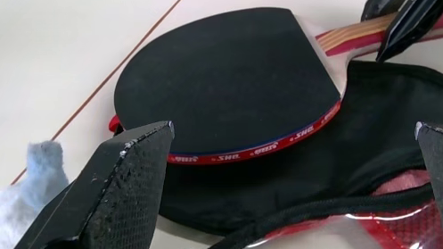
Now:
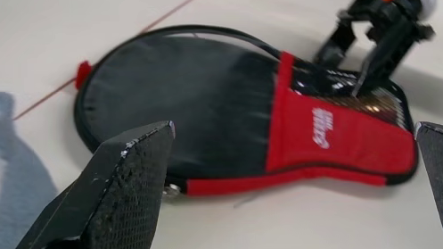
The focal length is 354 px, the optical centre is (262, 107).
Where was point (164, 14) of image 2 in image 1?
[169, 8]
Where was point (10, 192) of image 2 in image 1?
hidden
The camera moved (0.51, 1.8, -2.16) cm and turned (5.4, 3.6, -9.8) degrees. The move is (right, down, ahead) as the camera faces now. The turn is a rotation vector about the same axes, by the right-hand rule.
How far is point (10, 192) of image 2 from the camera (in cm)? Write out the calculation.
Same point in image 1: hidden, so can't triangulate
Depth ≈ 21.0 cm
